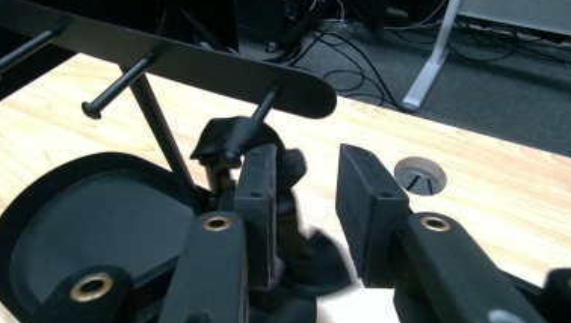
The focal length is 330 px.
The z-distance from the camera to the dark fabric strap near (236, 136) is 10.7 centimeters.
The dark fabric strap near (236, 136) and the spot at (515, 115) sit about 153.2 centimeters from each other.
The spot at (253, 50) sits 165.4 centimeters from the camera.
The estimated distance from the spot at (416, 156) to the spot at (108, 50) is 29.3 centimeters.
